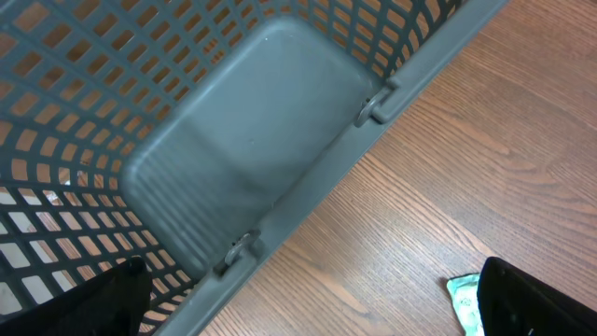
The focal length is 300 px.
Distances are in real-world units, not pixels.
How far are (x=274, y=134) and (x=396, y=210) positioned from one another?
19.8cm

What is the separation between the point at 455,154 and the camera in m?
0.411

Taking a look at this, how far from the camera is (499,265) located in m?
0.082

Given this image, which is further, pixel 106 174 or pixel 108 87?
pixel 106 174

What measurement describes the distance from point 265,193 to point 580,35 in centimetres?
49.6

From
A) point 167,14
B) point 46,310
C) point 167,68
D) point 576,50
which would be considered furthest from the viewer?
point 576,50

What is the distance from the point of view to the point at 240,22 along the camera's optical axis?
422 millimetres

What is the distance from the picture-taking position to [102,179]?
401mm

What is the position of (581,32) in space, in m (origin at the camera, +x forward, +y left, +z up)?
(0.424, -0.396, 0.194)

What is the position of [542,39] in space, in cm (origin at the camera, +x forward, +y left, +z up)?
(42.9, -34.6, 18.6)

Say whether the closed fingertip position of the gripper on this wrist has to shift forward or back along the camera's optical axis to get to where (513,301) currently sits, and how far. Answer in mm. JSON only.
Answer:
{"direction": "back", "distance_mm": 21}

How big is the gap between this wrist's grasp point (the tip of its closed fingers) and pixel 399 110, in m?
0.090

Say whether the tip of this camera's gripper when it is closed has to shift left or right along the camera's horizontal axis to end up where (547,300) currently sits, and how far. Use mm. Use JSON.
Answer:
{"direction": "right", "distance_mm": 55}

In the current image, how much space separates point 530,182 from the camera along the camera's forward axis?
0.392 m

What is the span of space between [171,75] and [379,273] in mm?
375

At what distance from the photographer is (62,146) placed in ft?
1.112

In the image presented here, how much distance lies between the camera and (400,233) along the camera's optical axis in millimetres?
400

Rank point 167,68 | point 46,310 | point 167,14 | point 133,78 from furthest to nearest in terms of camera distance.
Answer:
point 167,68 > point 133,78 > point 167,14 > point 46,310

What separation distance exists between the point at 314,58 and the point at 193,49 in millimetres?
169

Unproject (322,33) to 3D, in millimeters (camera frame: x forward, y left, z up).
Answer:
(435, -31, 197)

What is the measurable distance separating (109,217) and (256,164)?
0.195m

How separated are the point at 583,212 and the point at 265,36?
488 millimetres

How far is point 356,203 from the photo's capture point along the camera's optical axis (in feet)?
1.362

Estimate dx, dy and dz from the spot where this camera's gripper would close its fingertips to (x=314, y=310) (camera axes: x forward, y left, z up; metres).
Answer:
(0.299, -0.020, -0.150)

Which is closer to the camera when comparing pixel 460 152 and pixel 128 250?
pixel 128 250

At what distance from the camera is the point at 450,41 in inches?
5.60
